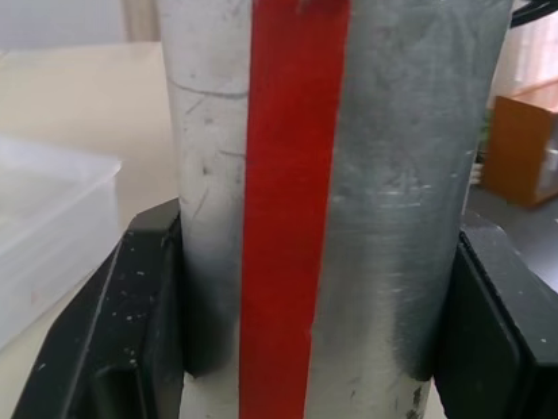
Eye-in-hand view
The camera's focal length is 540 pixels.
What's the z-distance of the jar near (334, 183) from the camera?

2.4 inches.

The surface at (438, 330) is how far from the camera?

3.2 inches.

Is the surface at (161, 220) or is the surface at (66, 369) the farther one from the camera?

The surface at (161, 220).

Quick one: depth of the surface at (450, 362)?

3.2 inches.

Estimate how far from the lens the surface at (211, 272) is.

2.8 inches.

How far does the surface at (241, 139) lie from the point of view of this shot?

2.4 inches.

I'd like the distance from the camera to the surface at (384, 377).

3.1 inches.

